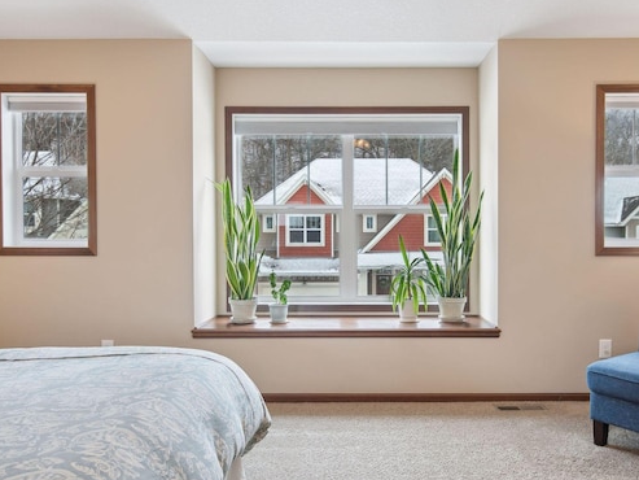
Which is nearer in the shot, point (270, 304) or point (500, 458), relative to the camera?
point (500, 458)

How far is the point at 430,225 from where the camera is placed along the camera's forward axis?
3746mm

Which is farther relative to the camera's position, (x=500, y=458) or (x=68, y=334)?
(x=68, y=334)

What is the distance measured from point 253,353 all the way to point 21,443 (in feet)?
7.08

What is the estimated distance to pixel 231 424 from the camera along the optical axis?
63.7 inches

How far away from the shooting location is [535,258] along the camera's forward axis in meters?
3.11

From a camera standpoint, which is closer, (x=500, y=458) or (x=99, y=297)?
(x=500, y=458)

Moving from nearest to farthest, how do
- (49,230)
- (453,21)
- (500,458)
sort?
1. (500,458)
2. (453,21)
3. (49,230)

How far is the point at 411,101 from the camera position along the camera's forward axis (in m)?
3.62

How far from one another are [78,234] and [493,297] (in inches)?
113

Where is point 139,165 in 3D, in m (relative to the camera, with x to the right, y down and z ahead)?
(-1.15, -0.47, 3.21)

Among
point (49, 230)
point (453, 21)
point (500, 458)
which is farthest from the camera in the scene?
point (49, 230)

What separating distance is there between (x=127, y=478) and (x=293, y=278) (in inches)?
109

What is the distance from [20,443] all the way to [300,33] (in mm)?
2689

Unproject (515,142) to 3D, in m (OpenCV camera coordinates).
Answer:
(1.27, -0.64, 3.12)

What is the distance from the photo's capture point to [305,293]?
12.4ft

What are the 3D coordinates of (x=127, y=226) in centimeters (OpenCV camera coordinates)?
(-122, -9, 322)

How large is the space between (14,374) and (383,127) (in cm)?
281

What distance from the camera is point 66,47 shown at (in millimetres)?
3265

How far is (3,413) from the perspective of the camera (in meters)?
1.29

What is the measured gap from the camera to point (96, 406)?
1.34 m

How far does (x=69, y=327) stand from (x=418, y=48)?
2925mm

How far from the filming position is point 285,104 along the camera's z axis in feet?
12.0
